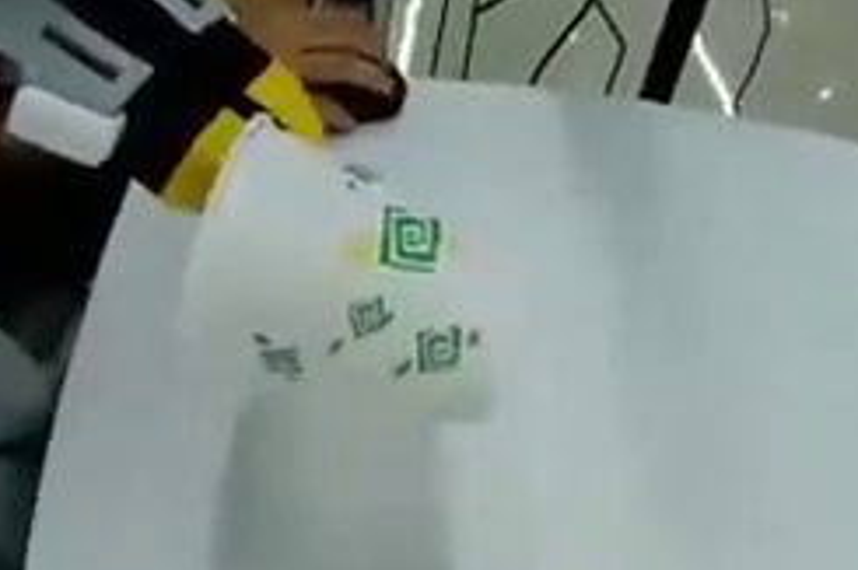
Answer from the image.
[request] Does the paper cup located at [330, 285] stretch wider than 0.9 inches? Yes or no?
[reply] Yes.
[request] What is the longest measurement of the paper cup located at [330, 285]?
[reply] 3.0 inches.
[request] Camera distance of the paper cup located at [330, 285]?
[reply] 6.5 inches.
